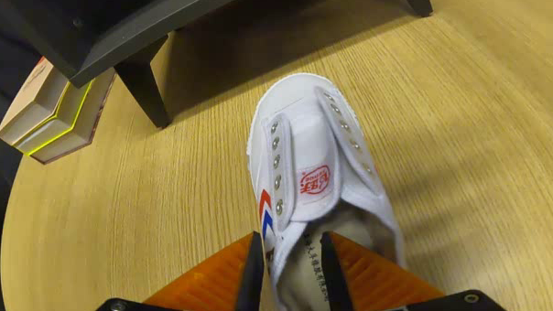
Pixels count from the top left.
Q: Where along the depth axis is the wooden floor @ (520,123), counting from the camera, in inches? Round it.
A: 7 inches
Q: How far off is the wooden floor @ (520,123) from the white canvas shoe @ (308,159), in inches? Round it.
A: 7 inches
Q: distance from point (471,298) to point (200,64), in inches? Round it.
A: 15 inches
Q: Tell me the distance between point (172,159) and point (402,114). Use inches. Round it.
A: 8 inches
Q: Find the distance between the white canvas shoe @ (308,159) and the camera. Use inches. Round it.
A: 6 inches
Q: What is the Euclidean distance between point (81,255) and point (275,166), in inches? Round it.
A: 11 inches
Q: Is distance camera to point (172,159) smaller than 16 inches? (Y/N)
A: Y
